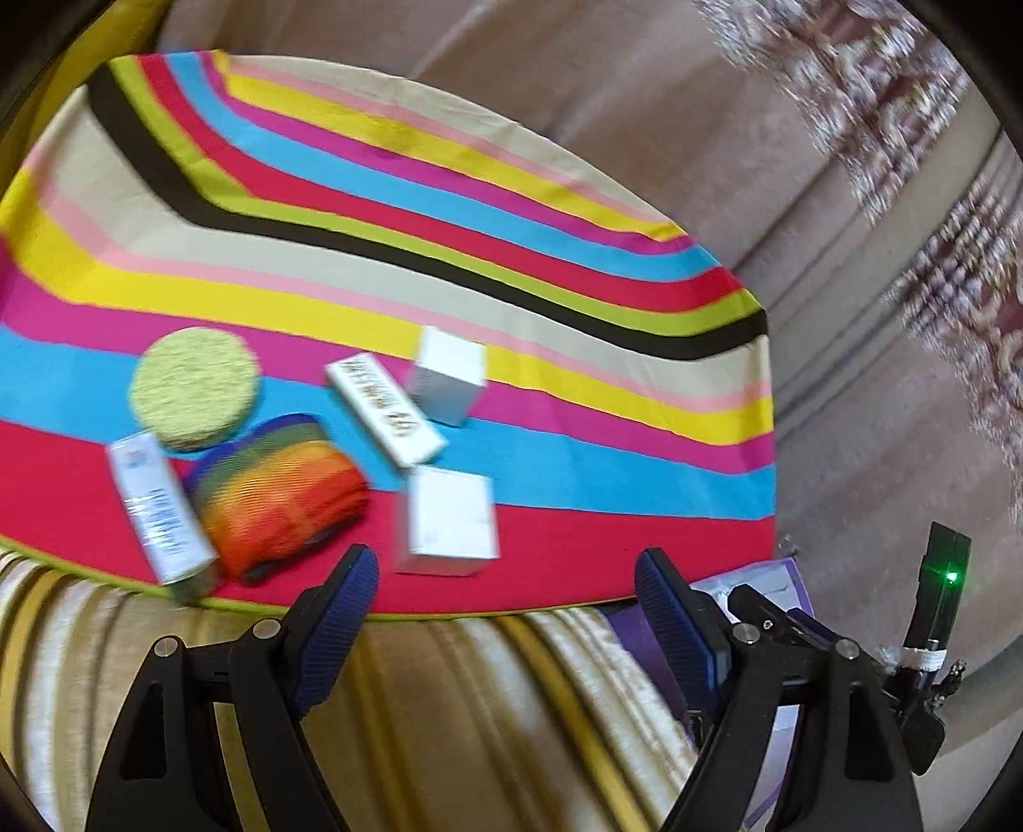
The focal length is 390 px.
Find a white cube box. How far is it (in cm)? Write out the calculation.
Position in the image: (448, 375)
Endpoints: (413, 366), (480, 391)
Apparent span = √((480 - 413)² + (391 - 366)²) = 72 px
True span ≈ 4.2 cm
Distance = focal length · true span / apparent span = 390 · 4.2 / 72 = 22.8 cm
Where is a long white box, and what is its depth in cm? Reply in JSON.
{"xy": [384, 410], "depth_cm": 21.3}
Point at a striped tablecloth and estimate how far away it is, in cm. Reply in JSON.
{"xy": [576, 359], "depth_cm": 39.3}
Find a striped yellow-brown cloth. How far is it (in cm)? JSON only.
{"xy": [448, 717], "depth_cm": 12.2}
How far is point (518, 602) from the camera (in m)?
0.20
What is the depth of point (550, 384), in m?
0.34
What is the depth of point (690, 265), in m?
0.55
